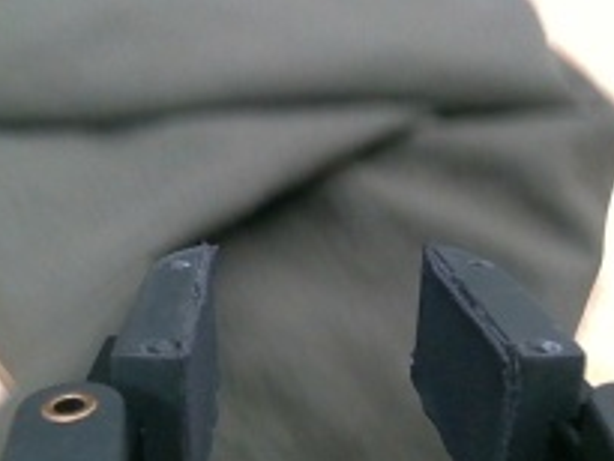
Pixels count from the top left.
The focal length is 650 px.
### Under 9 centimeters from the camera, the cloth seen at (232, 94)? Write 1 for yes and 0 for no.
0

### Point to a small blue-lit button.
Not found.

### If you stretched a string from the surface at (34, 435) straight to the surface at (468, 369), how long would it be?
Roughly 5.0 centimeters.

